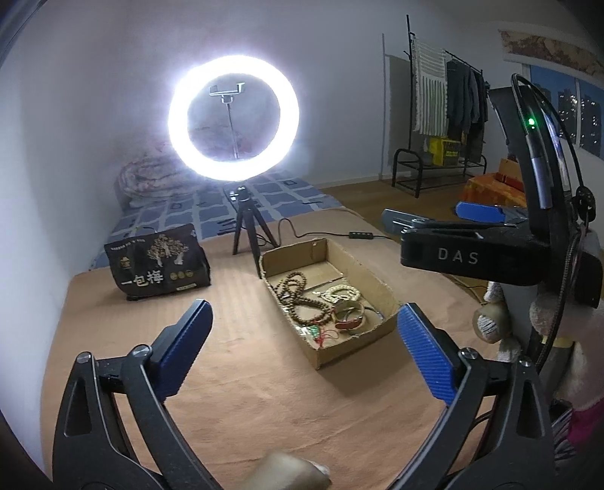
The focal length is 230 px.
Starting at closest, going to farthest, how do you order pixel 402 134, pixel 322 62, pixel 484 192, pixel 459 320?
pixel 459 320 < pixel 484 192 < pixel 322 62 < pixel 402 134

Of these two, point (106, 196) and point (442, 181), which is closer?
point (106, 196)

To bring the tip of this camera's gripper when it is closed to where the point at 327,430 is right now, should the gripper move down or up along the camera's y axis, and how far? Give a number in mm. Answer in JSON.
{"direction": "down", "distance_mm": 218}

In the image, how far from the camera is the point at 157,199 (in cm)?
105.0

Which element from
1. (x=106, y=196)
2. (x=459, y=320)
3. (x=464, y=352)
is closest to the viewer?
(x=464, y=352)

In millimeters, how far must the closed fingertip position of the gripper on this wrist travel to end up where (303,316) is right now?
296

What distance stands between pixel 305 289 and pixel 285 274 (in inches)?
2.64

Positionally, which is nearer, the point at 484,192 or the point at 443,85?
the point at 484,192

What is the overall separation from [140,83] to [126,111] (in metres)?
0.213

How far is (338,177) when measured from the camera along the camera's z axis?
2.083 m

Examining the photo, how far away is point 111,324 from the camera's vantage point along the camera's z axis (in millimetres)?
360

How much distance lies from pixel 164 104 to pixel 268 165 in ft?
4.304

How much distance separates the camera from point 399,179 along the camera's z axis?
2223mm

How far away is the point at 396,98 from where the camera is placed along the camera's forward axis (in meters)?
1.888

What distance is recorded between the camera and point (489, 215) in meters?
0.167

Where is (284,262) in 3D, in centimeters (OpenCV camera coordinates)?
(-4.1, 5.5, 51.2)

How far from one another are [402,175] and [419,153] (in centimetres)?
52.0

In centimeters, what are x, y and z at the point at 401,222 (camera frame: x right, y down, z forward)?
(6.7, -1.0, 14.8)

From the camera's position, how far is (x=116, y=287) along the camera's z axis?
0.464 meters

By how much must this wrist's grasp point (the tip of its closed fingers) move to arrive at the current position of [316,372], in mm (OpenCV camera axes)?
(22, 169, 178)

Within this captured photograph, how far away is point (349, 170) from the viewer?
82.43 inches

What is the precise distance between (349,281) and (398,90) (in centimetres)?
226.1

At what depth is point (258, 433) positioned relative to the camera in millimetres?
222

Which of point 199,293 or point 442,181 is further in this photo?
point 442,181

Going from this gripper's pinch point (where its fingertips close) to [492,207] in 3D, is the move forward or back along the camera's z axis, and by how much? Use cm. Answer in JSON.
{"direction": "forward", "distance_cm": 3.2}

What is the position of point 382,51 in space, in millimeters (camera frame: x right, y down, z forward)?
(762, -1771, 1587)

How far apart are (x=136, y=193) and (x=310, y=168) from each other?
1.387 m
